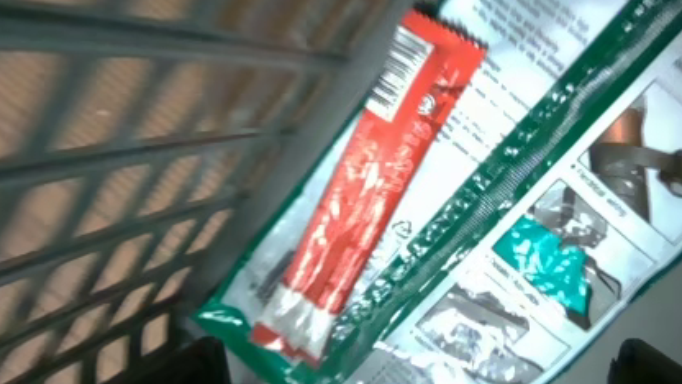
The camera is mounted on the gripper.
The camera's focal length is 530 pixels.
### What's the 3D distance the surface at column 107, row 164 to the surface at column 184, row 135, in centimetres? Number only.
2.3

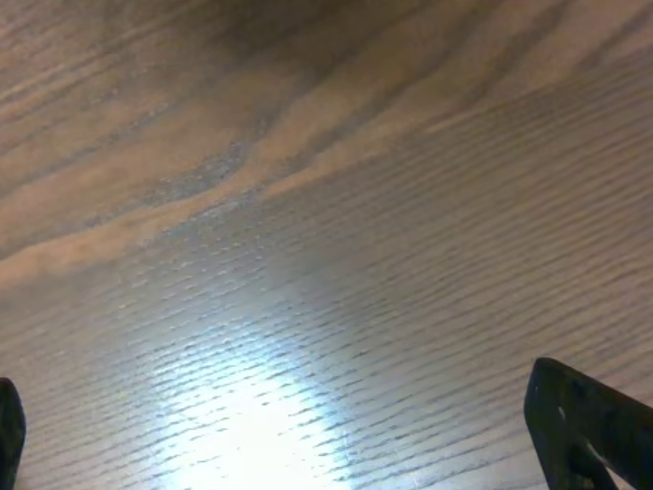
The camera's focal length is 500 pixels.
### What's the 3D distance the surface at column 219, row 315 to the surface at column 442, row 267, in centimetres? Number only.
10.0

